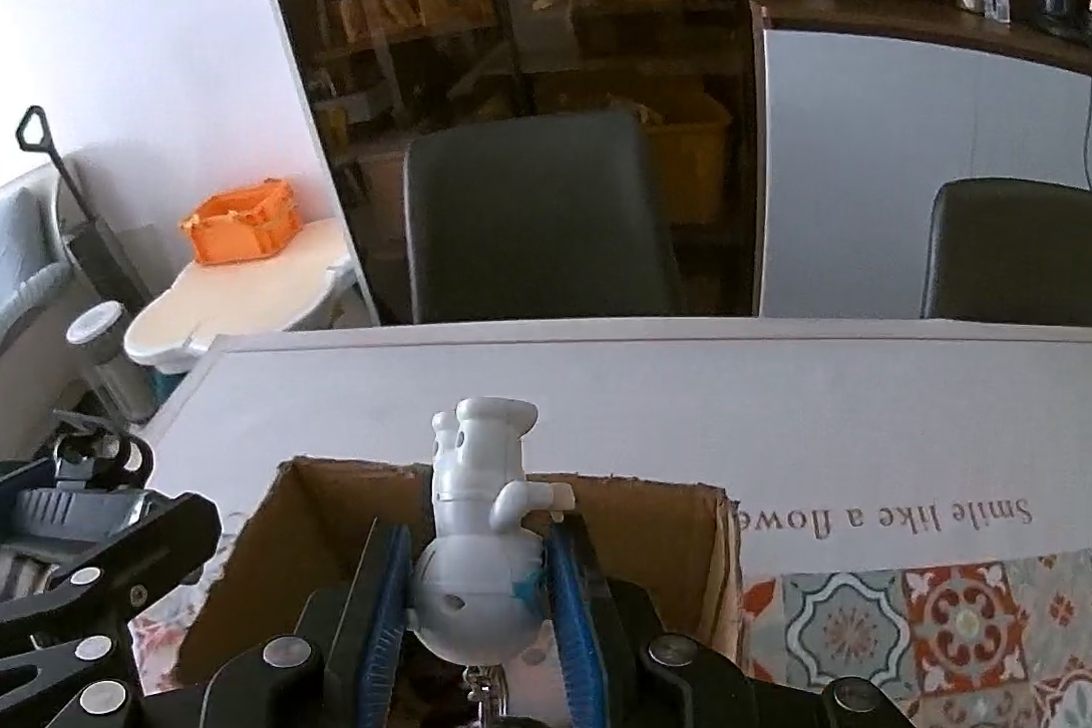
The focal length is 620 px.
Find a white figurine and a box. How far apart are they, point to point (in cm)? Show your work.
White figurine: at (476, 582), depth ≈ 10.5 cm
Box: at (671, 540), depth ≈ 28.9 cm
Gap across the image ≈ 10.6 cm
Depth gap = 28.9 - 10.5 = 18.4 cm
Total distance = √(gap across the image² + depth gap²) = √(10.6² + 18.4²) = 21.2 cm
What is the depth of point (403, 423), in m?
0.567
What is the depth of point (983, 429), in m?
0.406
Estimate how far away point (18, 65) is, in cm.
152.1
